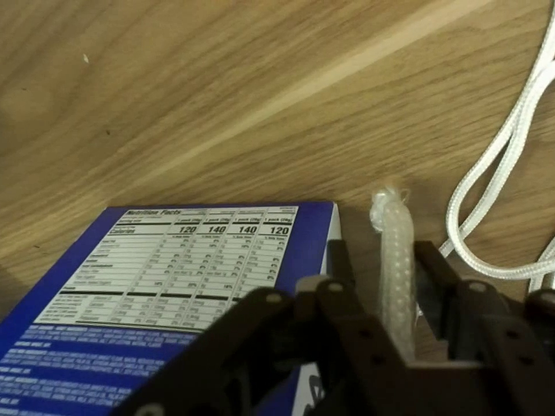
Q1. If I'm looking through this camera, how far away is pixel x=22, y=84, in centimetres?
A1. 25.9 cm

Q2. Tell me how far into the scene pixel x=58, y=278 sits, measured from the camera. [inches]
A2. 9.8 in

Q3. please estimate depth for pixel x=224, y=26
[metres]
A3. 0.210 m

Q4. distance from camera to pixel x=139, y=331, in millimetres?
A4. 204 mm

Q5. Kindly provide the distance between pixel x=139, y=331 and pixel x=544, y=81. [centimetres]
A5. 21.9 cm

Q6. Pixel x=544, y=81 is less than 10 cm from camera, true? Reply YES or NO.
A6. NO

